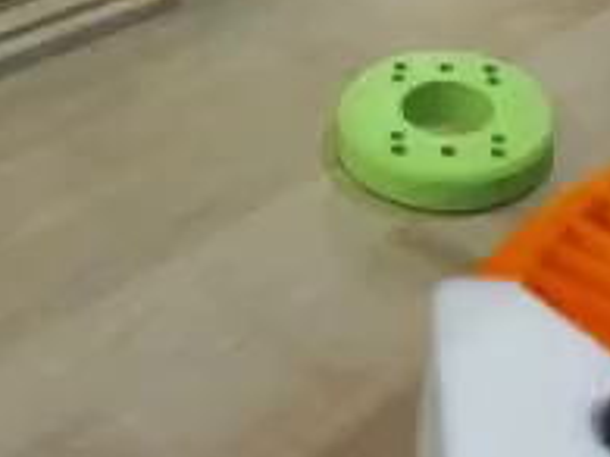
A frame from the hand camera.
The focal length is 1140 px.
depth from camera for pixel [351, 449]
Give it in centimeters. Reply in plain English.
That's 35.6 cm.
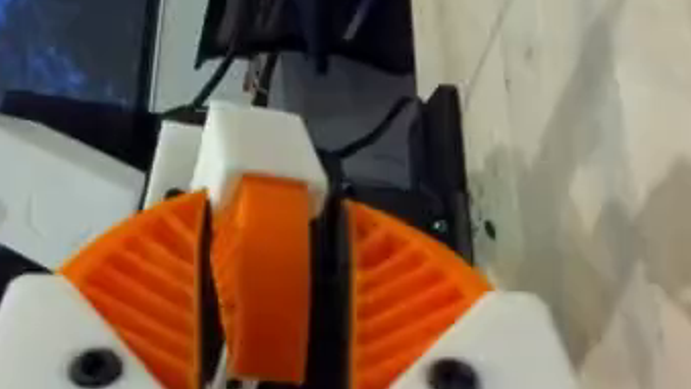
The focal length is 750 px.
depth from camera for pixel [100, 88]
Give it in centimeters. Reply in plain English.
That's 249.2 cm.
